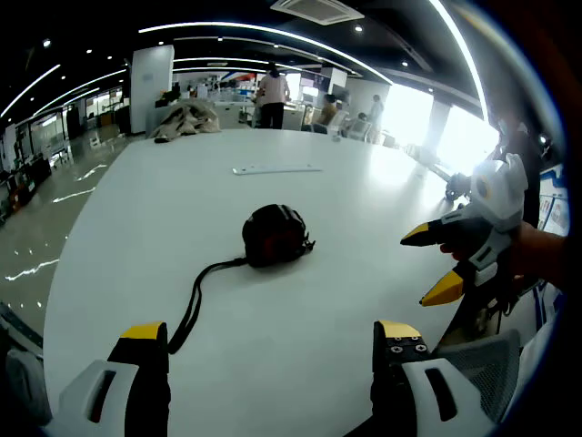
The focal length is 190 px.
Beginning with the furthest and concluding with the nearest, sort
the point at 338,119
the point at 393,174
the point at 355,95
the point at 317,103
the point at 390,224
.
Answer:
the point at 355,95 > the point at 317,103 > the point at 338,119 > the point at 393,174 > the point at 390,224

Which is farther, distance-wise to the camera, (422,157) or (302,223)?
(422,157)

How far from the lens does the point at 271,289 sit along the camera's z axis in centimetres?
25.7

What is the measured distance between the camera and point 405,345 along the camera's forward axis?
0.219ft

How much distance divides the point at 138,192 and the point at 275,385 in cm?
48.8

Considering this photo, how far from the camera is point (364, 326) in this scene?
22.5 centimetres

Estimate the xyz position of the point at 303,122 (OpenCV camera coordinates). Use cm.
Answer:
(46.3, -202.5, 320.9)

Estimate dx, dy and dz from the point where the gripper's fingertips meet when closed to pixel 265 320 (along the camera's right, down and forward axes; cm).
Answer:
(-2.0, 5.3, 10.4)

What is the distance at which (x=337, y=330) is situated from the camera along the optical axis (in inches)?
8.58

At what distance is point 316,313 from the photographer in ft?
0.773

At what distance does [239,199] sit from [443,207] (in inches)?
35.30

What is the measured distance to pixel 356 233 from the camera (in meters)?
0.379

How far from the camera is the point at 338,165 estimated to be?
2.324 feet

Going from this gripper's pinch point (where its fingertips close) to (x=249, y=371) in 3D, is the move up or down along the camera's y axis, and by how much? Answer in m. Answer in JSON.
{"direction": "down", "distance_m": 0.096}

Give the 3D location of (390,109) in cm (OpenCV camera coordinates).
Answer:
(311.2, -334.9, 391.7)

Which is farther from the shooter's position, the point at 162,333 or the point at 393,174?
the point at 393,174

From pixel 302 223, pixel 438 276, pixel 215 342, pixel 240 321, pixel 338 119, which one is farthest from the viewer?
pixel 338 119

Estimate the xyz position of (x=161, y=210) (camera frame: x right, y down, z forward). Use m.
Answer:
(-0.242, -0.040, 0.345)

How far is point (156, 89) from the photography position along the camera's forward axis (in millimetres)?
3212

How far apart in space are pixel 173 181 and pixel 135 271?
0.286 meters

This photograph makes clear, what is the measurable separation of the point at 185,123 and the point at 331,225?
89.4 centimetres

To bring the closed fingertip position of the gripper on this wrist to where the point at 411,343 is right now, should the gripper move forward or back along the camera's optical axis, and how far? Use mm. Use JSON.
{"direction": "back", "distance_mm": 49}

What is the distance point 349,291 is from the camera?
0.268 metres

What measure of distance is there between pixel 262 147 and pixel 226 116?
2580 millimetres

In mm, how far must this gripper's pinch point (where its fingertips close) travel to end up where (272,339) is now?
112

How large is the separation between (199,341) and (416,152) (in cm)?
515.6
